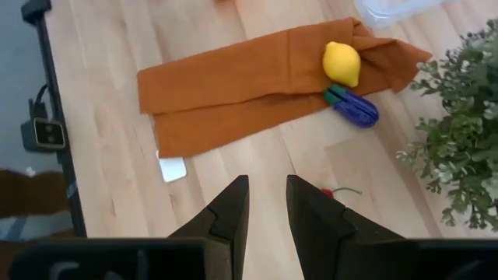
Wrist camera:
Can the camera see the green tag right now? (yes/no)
No.
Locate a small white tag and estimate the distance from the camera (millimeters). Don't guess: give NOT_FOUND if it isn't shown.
(170, 168), 369 millimetres
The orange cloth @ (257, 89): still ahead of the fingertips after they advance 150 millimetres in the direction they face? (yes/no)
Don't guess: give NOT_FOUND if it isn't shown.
Yes.
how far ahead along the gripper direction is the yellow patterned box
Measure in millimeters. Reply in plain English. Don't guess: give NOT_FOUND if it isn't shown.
NOT_FOUND
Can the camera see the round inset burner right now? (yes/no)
No.
